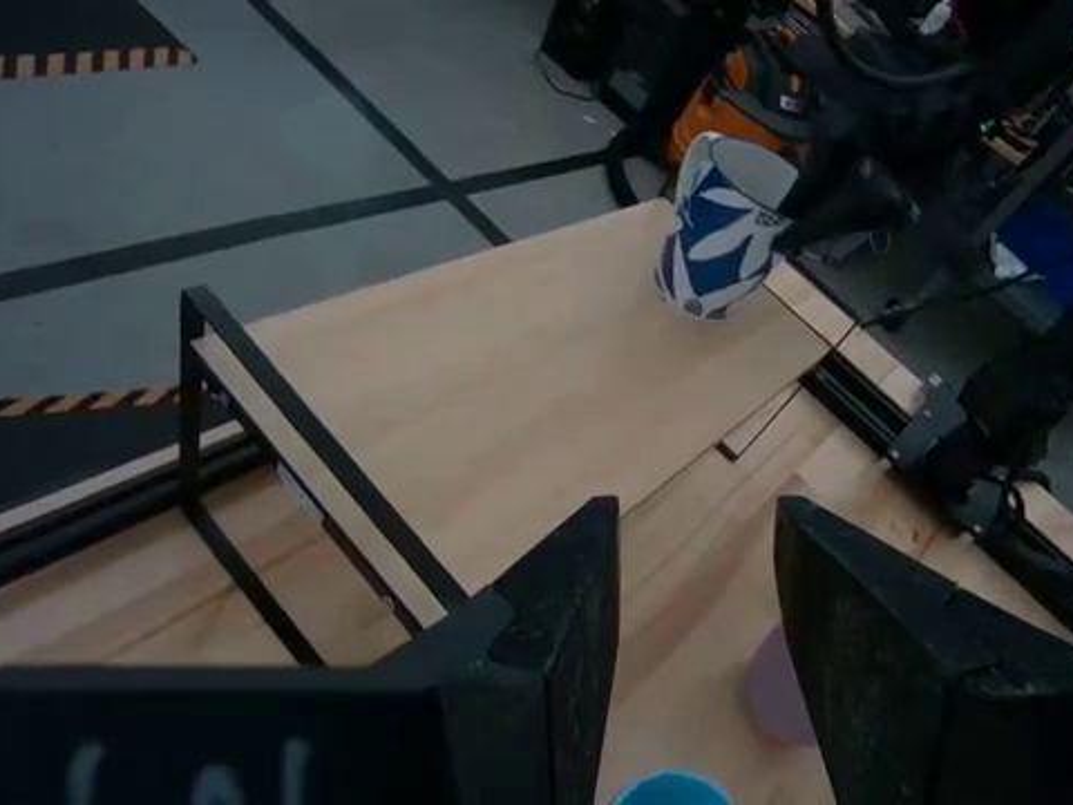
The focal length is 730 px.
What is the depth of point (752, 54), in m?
2.529
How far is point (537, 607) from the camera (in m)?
0.071
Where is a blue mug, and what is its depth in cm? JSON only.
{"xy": [734, 177], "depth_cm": 50.3}
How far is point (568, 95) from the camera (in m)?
2.896
